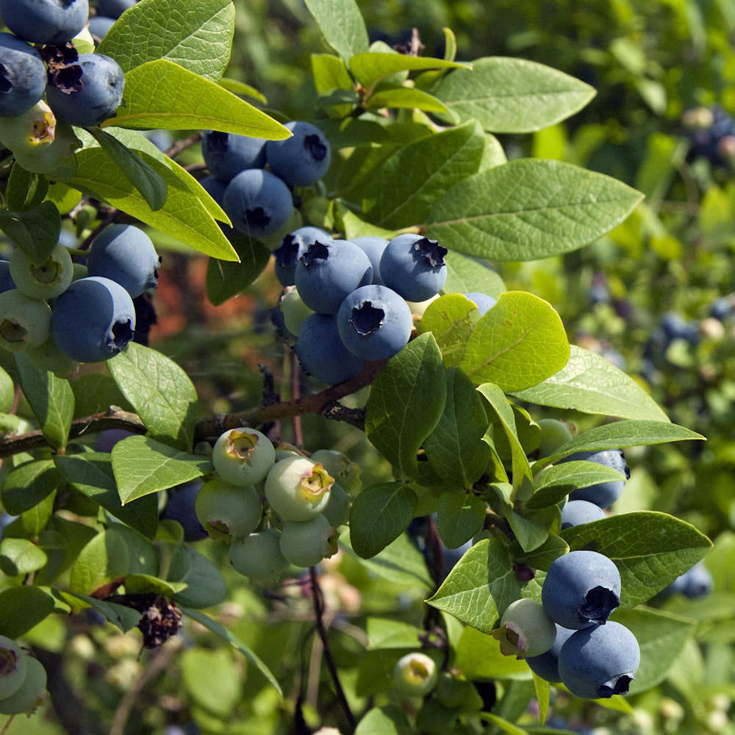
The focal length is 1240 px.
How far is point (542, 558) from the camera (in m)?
0.214
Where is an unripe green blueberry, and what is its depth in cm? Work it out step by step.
Location: (298, 488)
Edge pixels: (265, 487), (329, 489)
Apparent size = √((329 - 265)² + (489 - 487)²) = 64 px
True size ≈ 1.1 cm
Depth = focal length × true size / apparent size = 1240 × 1.1 / 64 = 21.3 cm
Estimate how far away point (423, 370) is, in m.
0.218
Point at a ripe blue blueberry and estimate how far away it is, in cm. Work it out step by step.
Location: (93, 320)
Edge pixels: (67, 355), (119, 284)
Apparent size = √((119 - 67)² + (355 - 284)²) = 88 px
True size ≈ 1.5 cm
Depth = focal length × true size / apparent size = 1240 × 1.5 / 88 = 21.1 cm
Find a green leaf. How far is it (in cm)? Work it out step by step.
Location: (529, 211)
Edge pixels: (426, 221), (641, 198)
Apparent size = √((641 - 426)² + (221 - 198)²) = 216 px
True size ≈ 4.6 cm
Depth = focal length × true size / apparent size = 1240 × 4.6 / 216 = 26.4 cm
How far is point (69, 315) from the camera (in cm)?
21.5
